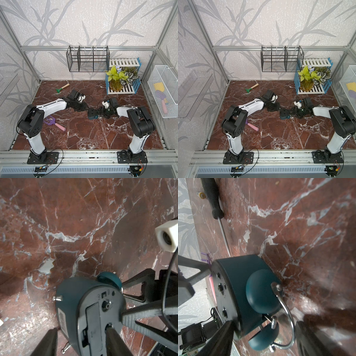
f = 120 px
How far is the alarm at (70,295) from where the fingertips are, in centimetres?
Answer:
3.9
